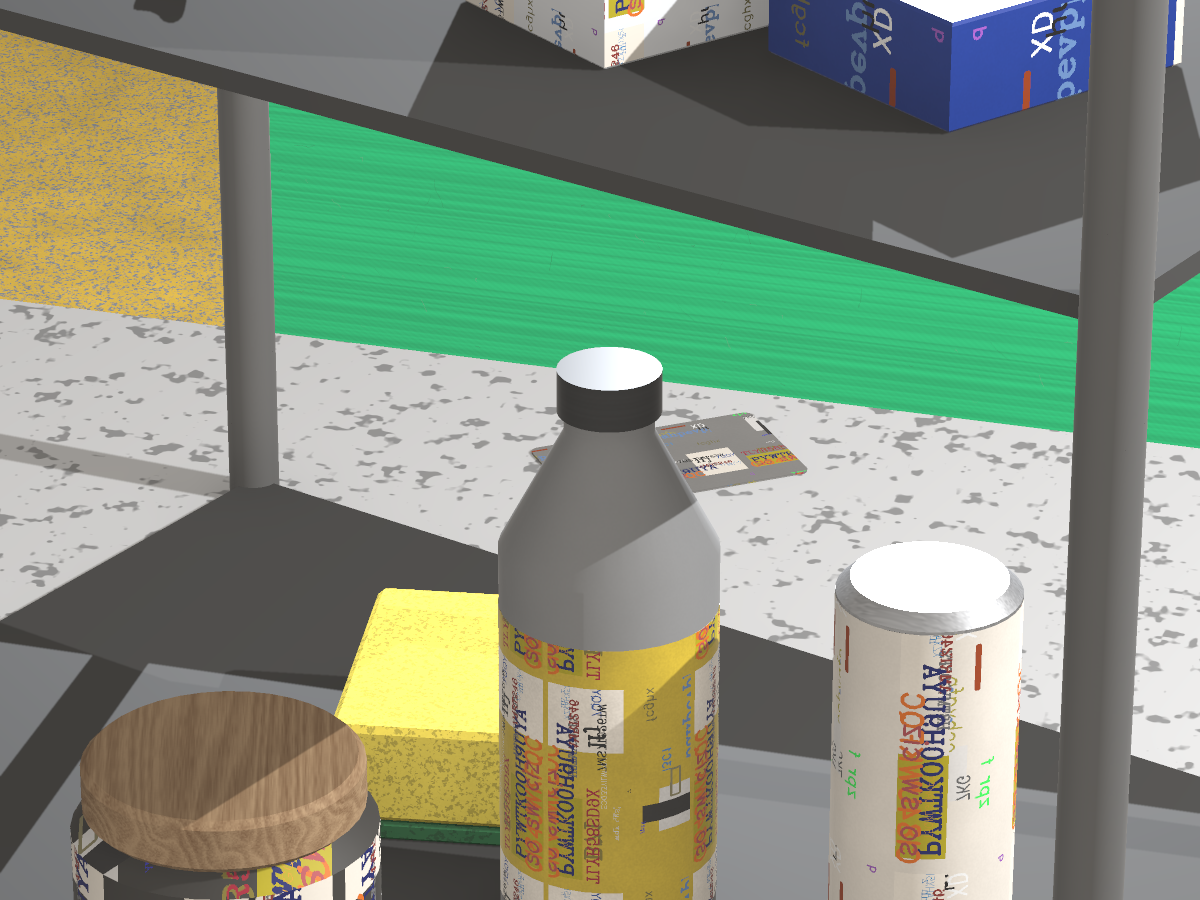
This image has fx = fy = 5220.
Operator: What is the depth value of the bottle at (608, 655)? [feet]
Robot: 4.8 ft
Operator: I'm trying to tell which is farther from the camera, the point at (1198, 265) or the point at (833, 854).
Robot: The point at (833, 854)
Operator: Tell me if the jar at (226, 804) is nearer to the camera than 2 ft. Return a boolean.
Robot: False
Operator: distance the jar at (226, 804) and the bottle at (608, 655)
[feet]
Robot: 0.6 ft
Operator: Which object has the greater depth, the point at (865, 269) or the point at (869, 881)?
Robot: The point at (865, 269)
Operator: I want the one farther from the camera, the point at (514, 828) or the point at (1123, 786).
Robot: The point at (514, 828)
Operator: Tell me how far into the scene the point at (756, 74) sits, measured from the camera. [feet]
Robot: 4.5 ft
